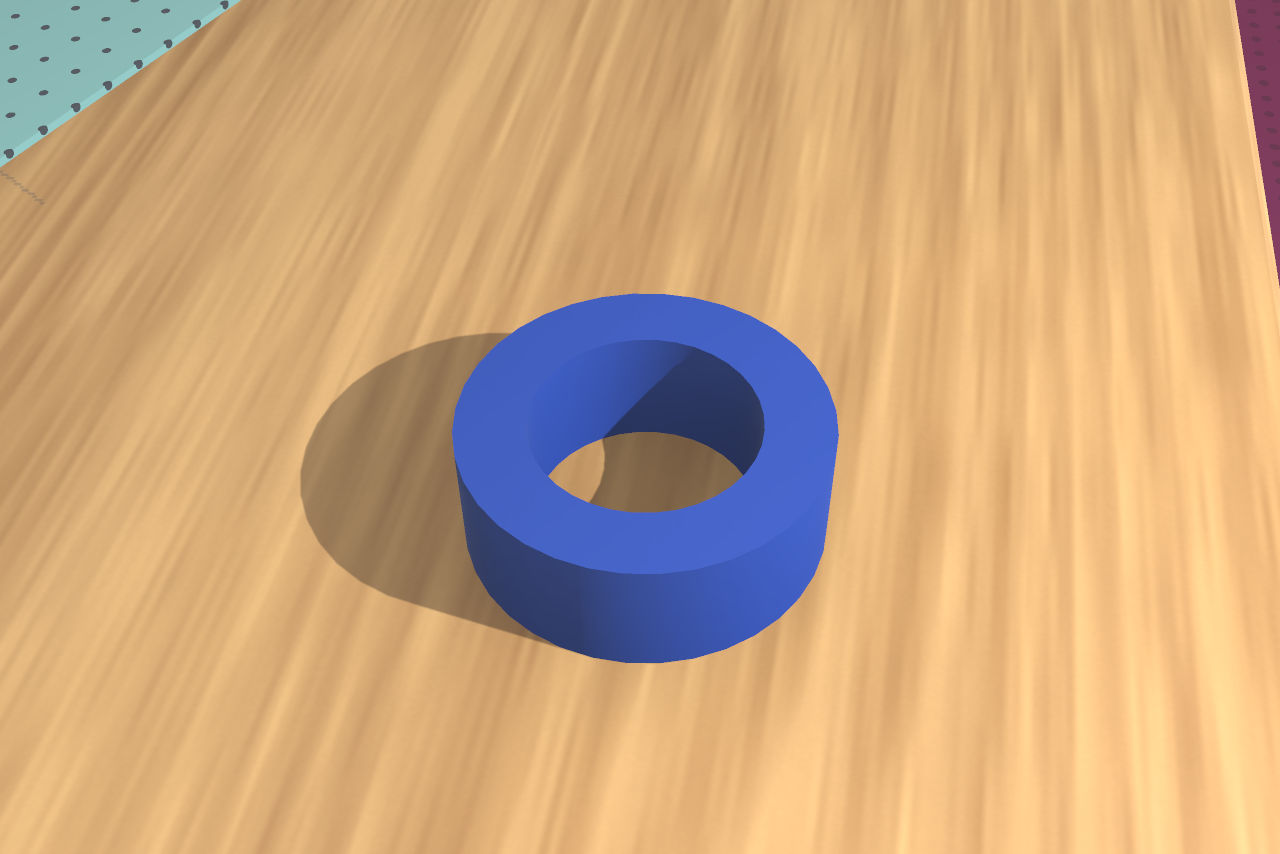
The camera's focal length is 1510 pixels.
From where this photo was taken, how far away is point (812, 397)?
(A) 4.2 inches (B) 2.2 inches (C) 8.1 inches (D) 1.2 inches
(C) 8.1 inches
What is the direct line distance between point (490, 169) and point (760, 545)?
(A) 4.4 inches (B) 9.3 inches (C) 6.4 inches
(A) 4.4 inches
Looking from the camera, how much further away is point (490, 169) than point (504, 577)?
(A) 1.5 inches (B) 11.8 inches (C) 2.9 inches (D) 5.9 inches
(C) 2.9 inches
